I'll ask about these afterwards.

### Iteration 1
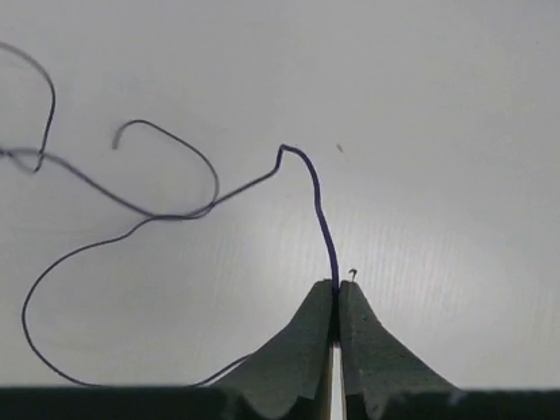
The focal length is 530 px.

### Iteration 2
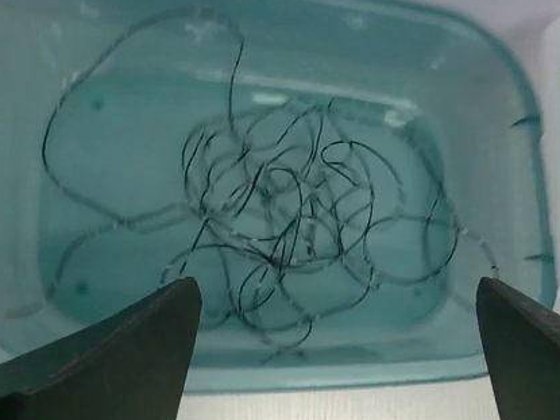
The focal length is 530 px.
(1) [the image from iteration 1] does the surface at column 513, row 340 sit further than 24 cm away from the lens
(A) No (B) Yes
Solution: B

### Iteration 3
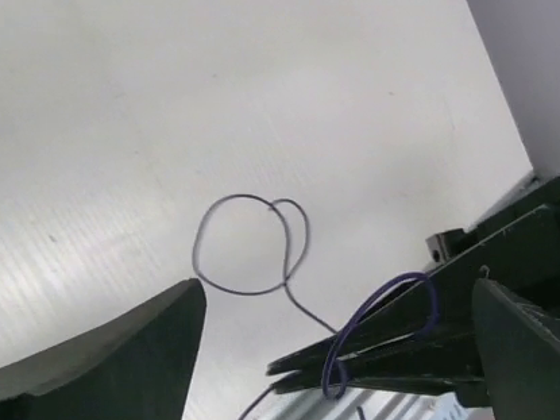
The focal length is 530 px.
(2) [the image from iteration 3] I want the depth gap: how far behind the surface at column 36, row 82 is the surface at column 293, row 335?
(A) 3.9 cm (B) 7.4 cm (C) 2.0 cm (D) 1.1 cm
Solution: B
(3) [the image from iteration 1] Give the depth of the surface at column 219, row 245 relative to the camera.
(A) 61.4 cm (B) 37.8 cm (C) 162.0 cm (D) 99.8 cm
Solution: B
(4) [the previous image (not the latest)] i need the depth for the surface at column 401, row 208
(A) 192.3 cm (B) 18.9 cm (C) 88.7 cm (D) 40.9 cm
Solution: D
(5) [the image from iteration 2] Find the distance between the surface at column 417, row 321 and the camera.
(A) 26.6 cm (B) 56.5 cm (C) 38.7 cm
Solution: C
